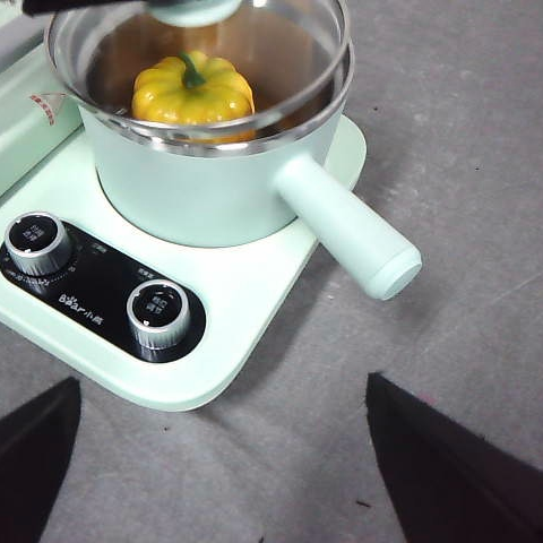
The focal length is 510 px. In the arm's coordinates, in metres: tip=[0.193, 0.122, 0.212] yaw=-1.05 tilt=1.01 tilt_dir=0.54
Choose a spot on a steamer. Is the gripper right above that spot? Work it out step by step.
Steamer: at (214, 182)
Going straight down, the gripper lands at: (229, 535)
Offset right in the image ≈ -0.007 m
Offset up in the image ≈ 0.143 m
Image right, in the arm's axes = (cos(yaw), sin(yaw)) = (cos(-1.05), sin(-1.05)) = (0.498, -0.867)
Image up, in the arm's axes = (-sin(yaw), cos(yaw)) = (0.867, 0.498)
Move = offset right * image right + offset up * image up = -0.007 * (0.498, -0.867) + 0.143 * (0.867, 0.498) = (0.120, 0.077) m
Target = tip + move = (0.193, 0.122) + (0.120, 0.077) = (0.313, 0.199) m
Length of the move = sqrt(0.120^2 + 0.077^2) = 0.143 m
Lined up (within 0.02 m)? 0.143 >= 0.02, so no
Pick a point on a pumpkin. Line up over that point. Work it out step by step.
Pumpkin: at (191, 93)
Going straight down, the gripper lands at: (229, 535)
Offset right in the image ≈ -0.022 m
Offset up in the image ≈ 0.226 m
Image right, in the arm's axes = (cos(yaw), sin(yaw)) = (cos(-1.05), sin(-1.05)) = (0.498, -0.867)
Image up, in the arm's axes = (-sin(yaw), cos(yaw)) = (0.867, 0.498)
Move = offset right * image right + offset up * image up = -0.022 * (0.498, -0.867) + 0.226 * (0.867, 0.498) = (0.185, 0.132) m
Target = tip + move = (0.193, 0.122) + (0.185, 0.132) = (0.378, 0.254) m
Length of the move = sqrt(0.185^2 + 0.132^2) = 0.227 m
Already lined up (within 0.02 m)? 0.227 >= 0.02, so no
